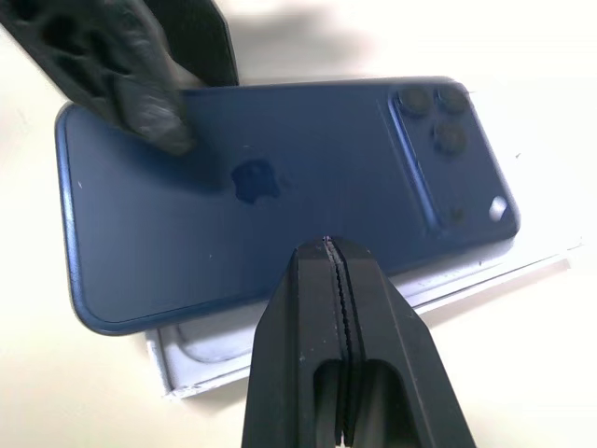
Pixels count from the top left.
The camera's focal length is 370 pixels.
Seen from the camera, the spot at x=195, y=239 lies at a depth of 10.1 cm.
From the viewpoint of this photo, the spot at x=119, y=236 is 9.7 cm away.
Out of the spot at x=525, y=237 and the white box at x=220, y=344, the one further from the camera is the spot at x=525, y=237.
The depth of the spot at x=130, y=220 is 9.8 cm.
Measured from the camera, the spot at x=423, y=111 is 14.6 cm away.
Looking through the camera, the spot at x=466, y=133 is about 15.3 cm away.
